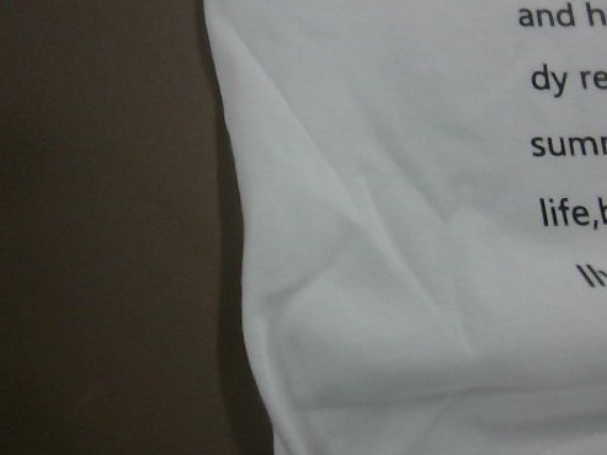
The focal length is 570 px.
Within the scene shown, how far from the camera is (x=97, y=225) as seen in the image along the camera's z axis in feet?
0.53

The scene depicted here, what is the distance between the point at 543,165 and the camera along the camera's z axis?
18.3cm

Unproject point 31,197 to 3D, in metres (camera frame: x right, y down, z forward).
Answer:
(-0.077, -0.009, 0.159)

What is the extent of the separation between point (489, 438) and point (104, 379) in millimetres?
109

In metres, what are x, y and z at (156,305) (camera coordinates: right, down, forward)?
(-0.041, 0.022, 0.159)

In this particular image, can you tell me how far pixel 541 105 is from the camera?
0.19 metres

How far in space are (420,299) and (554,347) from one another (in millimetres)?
40

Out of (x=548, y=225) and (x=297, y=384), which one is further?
(x=548, y=225)

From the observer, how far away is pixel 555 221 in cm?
18.1

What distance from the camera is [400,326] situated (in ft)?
0.54

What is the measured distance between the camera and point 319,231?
0.17 metres

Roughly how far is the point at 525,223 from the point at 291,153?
75 millimetres

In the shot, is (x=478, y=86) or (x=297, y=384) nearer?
(x=297, y=384)

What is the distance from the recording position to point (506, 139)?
0.601ft

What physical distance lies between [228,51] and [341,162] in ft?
0.16

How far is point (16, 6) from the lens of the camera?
6.57 inches

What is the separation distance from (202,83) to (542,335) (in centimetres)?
12.3

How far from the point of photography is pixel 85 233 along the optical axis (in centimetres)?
15.9

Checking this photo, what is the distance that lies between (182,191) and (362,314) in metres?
0.06

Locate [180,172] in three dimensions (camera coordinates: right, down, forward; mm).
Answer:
(-36, -16, 166)
